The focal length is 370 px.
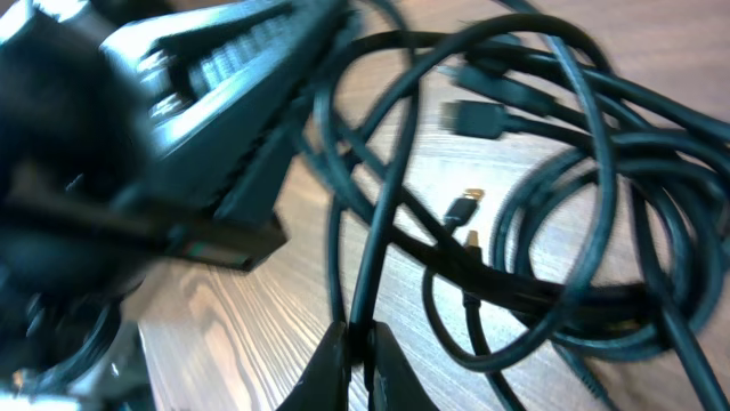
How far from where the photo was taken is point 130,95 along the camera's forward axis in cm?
10.8

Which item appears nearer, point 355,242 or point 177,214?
point 177,214

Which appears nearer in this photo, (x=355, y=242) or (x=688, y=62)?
(x=688, y=62)

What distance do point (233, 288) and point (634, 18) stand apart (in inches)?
23.39

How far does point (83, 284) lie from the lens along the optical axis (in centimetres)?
11.4

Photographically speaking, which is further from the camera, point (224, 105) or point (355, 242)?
point (355, 242)

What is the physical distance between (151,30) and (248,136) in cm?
5.1

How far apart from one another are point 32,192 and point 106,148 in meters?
0.021

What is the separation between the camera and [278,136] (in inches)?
4.50

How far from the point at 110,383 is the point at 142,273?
2.605m

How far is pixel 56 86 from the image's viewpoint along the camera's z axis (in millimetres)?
104

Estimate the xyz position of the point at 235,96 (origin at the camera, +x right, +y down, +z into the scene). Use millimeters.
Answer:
(-34, -29, 100)

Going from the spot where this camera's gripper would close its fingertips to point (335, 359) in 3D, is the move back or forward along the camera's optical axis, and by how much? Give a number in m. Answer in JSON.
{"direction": "back", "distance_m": 0.023}

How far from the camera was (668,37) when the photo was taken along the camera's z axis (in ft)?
0.931

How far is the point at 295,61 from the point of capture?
0.104m

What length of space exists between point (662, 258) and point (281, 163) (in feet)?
0.775

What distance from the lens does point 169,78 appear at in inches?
4.35

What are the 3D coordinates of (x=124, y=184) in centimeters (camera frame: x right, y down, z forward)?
(-6.2, -0.5, 9.7)

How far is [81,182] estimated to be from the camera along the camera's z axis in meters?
0.101

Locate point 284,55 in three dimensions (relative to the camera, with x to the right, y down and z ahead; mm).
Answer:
(-21, -42, 103)

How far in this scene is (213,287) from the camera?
0.640 m

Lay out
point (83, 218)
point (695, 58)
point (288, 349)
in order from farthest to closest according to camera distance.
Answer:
1. point (288, 349)
2. point (695, 58)
3. point (83, 218)

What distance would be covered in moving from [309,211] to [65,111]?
430 mm

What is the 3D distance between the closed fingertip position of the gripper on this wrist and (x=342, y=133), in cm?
5.9

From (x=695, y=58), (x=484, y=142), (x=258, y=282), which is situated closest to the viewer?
(x=695, y=58)

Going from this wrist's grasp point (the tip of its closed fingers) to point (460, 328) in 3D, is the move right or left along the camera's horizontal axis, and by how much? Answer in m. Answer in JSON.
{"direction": "right", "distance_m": 0.080}

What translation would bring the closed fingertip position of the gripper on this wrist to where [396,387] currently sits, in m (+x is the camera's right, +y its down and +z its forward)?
(0.006, -0.004, -0.033)
